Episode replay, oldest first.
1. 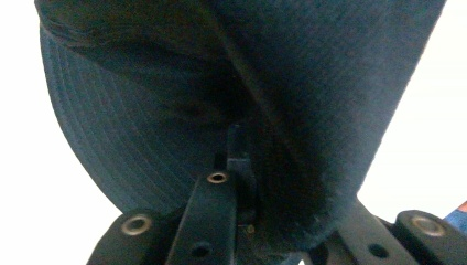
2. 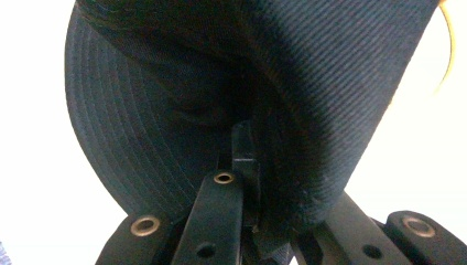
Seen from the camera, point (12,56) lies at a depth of 7.6 inches.
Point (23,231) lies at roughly 7.2 inches from the camera.
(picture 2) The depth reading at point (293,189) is 2.5 inches.
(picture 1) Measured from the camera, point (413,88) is 7.6 inches away.
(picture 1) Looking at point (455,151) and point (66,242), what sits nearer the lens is point (66,242).
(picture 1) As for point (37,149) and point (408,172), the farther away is point (408,172).
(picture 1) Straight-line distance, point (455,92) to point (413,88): 1.5 inches.
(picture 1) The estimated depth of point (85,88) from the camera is 6.2 inches.
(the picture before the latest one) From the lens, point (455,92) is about 7.7 inches away.
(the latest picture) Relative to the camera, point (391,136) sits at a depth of 9.5 inches.
